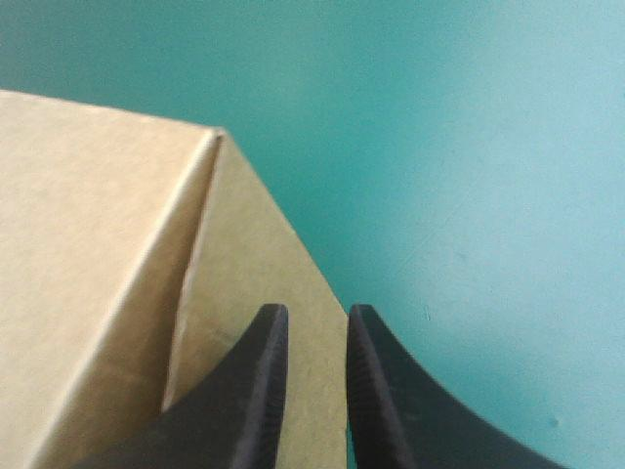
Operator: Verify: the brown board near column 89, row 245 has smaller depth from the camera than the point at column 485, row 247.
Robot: Yes.
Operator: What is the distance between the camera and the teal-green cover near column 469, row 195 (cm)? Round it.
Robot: ~27 centimetres.
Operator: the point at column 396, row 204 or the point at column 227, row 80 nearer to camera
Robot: The point at column 396, row 204.
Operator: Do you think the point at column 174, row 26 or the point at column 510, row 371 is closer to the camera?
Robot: The point at column 510, row 371.
